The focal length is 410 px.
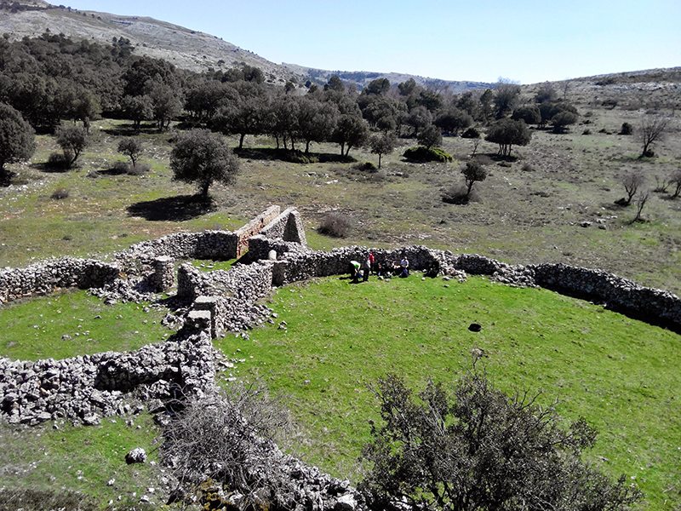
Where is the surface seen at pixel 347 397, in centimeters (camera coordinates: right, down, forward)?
(21, 412, 1179)

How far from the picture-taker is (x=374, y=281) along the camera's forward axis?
2034 centimetres

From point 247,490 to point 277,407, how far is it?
2.32 metres

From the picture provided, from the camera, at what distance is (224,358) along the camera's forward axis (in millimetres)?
13047

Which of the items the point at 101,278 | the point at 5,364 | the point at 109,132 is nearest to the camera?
the point at 5,364

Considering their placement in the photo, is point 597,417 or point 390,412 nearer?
point 390,412

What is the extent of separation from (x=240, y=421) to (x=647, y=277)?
23479 mm

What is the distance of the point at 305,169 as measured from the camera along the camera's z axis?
48125 millimetres

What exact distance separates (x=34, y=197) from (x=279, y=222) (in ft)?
63.4

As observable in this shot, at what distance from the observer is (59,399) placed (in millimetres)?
9867

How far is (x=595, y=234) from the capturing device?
29.4 metres

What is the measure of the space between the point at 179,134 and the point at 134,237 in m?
34.4

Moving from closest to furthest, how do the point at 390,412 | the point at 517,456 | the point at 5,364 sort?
the point at 517,456, the point at 390,412, the point at 5,364

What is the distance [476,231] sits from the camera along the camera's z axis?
2964 centimetres

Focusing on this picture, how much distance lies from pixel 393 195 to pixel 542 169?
81.0ft

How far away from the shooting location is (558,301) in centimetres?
1944

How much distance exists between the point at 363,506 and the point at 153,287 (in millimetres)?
13522

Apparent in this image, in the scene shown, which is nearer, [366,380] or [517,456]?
[517,456]

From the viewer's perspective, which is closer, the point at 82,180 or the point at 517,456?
the point at 517,456

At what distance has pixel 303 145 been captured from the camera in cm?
6391

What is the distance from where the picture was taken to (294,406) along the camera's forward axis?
1120cm

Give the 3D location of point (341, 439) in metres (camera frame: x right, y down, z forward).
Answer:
(0.03, 4.62, 10.21)

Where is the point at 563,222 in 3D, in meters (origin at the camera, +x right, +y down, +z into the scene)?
(17.51, -2.58, 31.91)
